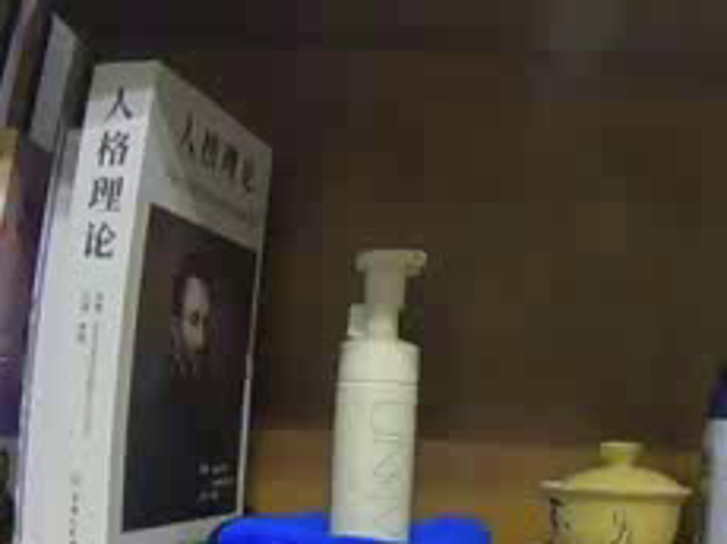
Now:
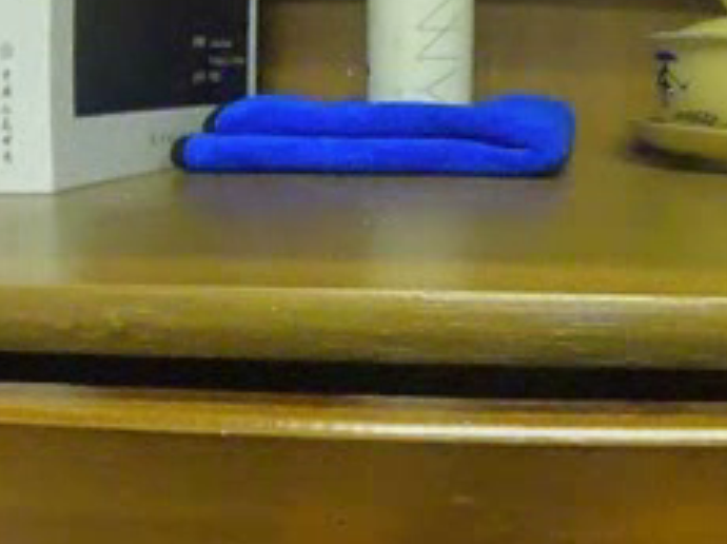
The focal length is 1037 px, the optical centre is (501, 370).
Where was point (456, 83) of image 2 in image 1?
[397, 518]
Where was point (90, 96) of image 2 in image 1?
[132, 516]
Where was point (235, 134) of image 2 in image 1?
out of view
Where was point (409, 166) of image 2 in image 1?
out of view
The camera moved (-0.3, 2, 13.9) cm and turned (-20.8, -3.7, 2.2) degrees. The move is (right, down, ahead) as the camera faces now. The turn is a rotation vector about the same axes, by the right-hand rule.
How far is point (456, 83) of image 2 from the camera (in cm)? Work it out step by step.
Match in image 1: (397, 518)
Lens distortion: too large to triangulate
Depth by eye ~ 39.5 cm
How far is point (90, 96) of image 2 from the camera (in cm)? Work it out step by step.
Match in image 1: (132, 516)
Lens distortion: too large to triangulate
Depth by eye ~ 31.0 cm
